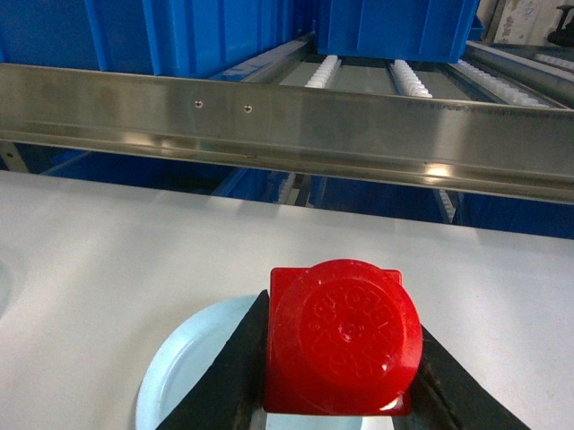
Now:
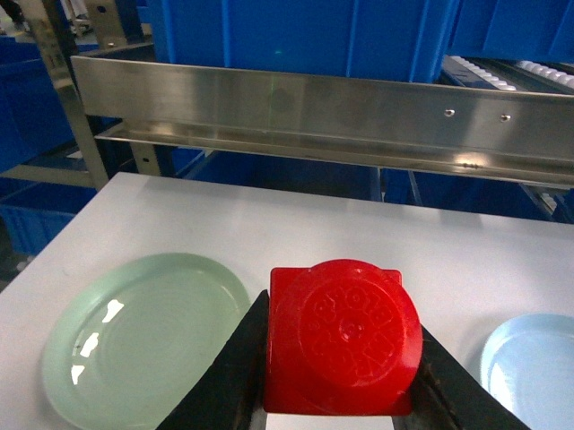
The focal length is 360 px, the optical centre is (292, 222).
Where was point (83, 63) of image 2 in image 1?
out of view
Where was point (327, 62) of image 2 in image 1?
[79, 55]
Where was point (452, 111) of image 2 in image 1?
[199, 102]
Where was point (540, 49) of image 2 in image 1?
[411, 48]
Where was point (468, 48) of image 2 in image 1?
[344, 47]
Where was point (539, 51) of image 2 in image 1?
[410, 50]
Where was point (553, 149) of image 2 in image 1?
[303, 138]
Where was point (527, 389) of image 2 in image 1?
hidden
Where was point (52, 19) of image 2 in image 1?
out of view
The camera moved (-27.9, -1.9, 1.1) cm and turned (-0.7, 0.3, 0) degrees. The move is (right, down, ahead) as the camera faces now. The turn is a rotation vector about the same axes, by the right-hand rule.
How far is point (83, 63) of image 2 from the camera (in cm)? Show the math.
Match in image 1: out of view, so can't triangulate
Estimated depth ≈ 42.3 cm
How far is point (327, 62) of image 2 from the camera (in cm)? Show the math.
Match in image 1: (79, 55)
Lens distortion: small
Corrected for the turn = (79, 55) rotated by (0.7, -0.3, 0) degrees = (75, 49)
Disparity in x = 75 - 327 = -252 px
Pixels from centre = 75 - 292 = -217 px
Depth = (focal length · move right - pixels from centre · move ahead) / disparity = (360 · (-27.9) - (-217) · 1.1) / (-252) = (-10044 - (-238.7)) / (-252) = -9805.3 / (-252) = 38.9 cm
